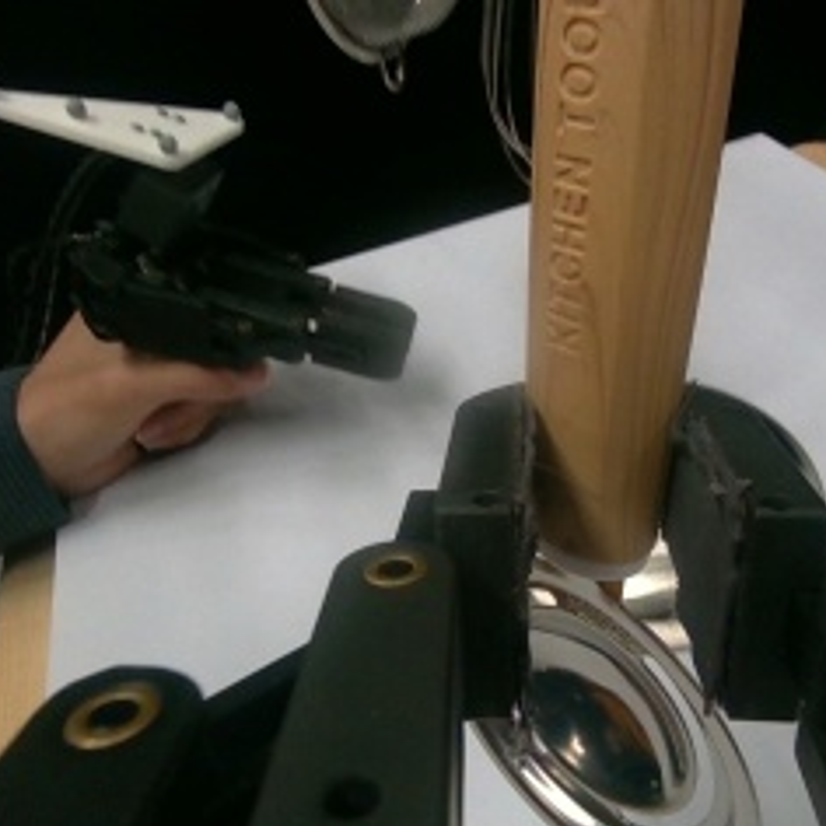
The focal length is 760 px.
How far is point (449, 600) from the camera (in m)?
0.068
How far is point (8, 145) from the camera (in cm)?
104.5
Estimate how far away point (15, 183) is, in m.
1.079
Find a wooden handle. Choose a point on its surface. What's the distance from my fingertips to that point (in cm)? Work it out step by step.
Where the fingertips would meet: pixel (583, 463), depth ≈ 11.2 cm
Wooden handle: pixel (635, 57), depth ≈ 7.5 cm
Ahead = object depth − fingertip depth = 7.5 − 11.2 = -3.7 cm
Right of the fingertips ≈ 0.2 cm
Down from the fingertips ≈ -4.2 cm
Total distance = √(ahead² + right² + down²) = √((-3.7)² + 0.2² + (-4.2)²) = 5.6 cm
